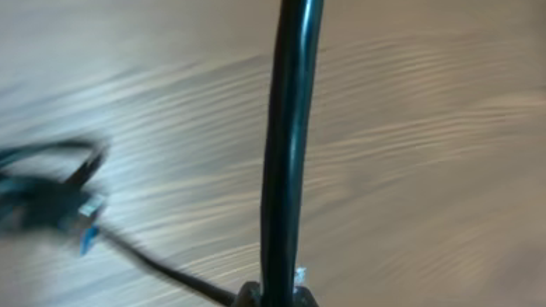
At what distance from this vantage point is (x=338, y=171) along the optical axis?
1.881ft

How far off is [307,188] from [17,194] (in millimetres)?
303

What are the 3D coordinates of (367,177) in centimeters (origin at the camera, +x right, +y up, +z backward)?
(12.5, -3.1, -59.7)

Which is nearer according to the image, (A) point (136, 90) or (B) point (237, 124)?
(A) point (136, 90)

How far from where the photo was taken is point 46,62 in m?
0.43

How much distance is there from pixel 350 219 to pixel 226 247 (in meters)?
0.17

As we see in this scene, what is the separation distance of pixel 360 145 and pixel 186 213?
0.817 ft

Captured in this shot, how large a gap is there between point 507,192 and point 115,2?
2.126ft

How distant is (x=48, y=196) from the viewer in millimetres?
415

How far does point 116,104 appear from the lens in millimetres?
453

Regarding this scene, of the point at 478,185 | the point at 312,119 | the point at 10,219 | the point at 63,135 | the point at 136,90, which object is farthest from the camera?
the point at 478,185

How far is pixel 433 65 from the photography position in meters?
0.69

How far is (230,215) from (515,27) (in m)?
0.65

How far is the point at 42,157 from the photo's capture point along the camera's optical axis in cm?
41.6

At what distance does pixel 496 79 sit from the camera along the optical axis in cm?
75.9

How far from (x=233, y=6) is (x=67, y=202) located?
0.28 meters

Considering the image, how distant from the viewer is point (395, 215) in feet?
2.01

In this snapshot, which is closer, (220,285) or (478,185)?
(220,285)

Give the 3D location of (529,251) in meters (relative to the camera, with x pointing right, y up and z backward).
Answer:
(0.429, -0.163, -0.747)

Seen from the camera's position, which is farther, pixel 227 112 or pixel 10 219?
pixel 227 112

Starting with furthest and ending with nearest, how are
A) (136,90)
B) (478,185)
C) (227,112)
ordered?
1. (478,185)
2. (227,112)
3. (136,90)

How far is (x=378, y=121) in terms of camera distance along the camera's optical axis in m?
0.62

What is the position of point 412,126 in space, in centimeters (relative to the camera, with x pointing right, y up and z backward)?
(20.0, 3.8, -64.7)
